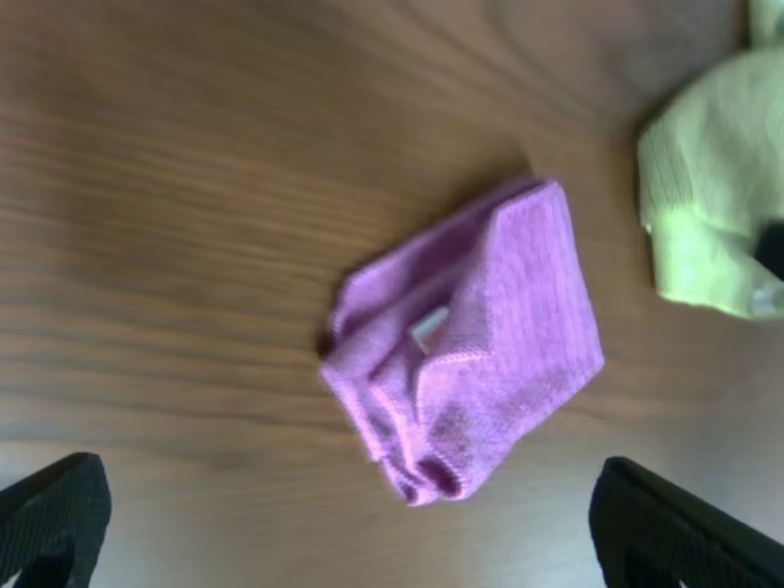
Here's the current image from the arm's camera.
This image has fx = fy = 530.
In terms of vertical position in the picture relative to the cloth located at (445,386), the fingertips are further down.
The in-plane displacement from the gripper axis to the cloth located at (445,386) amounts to 4.9 centimeters right and 8.1 centimeters down.
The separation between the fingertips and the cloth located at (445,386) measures 17.0 centimeters.
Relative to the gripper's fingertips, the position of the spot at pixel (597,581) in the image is lower.
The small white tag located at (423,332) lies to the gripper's right.
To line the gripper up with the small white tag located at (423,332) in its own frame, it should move 3.8 centimeters right and 5.7 centimeters down.
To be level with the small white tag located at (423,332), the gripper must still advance 15.2 centimeters.
